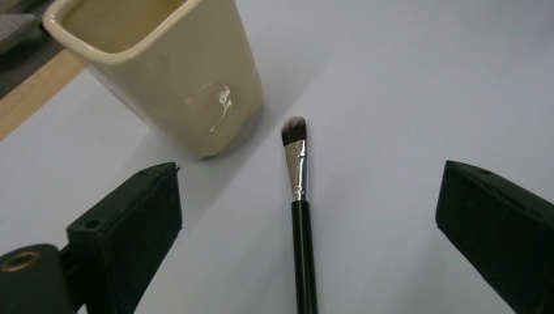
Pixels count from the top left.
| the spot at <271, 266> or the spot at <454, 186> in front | The spot at <454, 186> |
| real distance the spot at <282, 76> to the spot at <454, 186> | 7.2 in |
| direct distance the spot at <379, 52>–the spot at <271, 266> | 7.4 in |
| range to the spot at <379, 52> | 9.3 in |
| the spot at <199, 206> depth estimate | 8.0 in |
